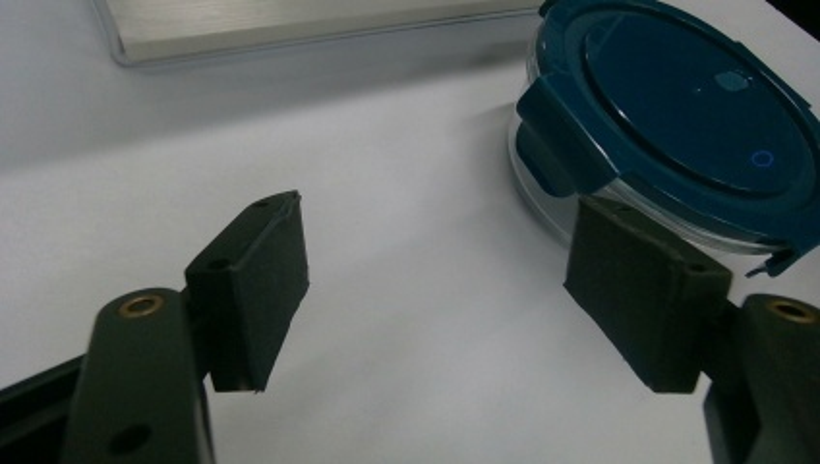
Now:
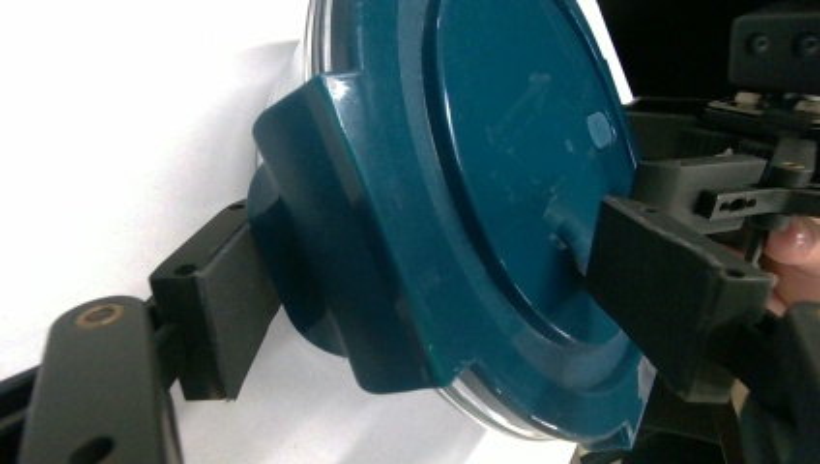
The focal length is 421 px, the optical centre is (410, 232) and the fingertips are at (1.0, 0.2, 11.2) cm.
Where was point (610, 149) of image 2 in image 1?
[748, 90]
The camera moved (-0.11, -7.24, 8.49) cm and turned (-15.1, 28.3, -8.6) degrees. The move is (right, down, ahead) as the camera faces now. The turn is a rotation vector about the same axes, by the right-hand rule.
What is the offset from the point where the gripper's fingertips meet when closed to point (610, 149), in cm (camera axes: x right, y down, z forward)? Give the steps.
In image 1: (748, 90)
Lens distortion: small
Without the rotation = (748, 90) rotated by (15.1, -28.3, 8.6) degrees = (526, 35)
Parallax in y = 35 - 149 = -114 px
Pixels from centre = 35 - 232 = -197 px
Depth = (focal length * move down - pixels from centre * move ahead) / parallax = (421 * (-7.24) - (-197) * 8.49) / (-114) = (-3048.04 - (-1672.53)) / (-114) = -1375.51 / (-114) = 12.1 cm
Right of the camera = (x - centre x) * depth / focal length = (610 - 410) * 12.1 / 421 = 5.7 cm
Down from the camera = (y - centre y) * depth / focal length = (149 - 232) * 12.1 / 421 = -2.4 cm
From the fingertips = (right, down, depth) - fingertips = (5.7, -2.4, 12.1) - (1.0, 0.2, 11.2) = (4.7, -2.6, 0.9) cm
Is that point where the fingertips would close? no
